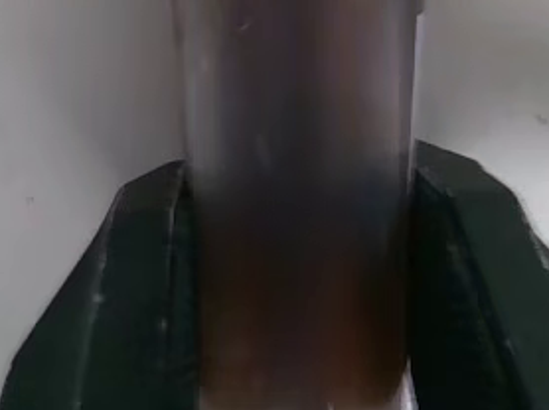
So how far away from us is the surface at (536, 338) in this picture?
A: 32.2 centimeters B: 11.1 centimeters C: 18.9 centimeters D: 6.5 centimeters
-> D: 6.5 centimeters
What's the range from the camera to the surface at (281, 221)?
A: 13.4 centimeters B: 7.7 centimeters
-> B: 7.7 centimeters
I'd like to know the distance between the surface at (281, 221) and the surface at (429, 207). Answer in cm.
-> 1.5 centimeters
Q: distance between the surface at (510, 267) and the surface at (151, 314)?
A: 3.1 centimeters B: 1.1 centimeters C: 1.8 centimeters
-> A: 3.1 centimeters
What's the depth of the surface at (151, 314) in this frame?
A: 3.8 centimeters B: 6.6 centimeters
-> B: 6.6 centimeters
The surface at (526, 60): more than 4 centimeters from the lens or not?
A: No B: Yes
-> B: Yes
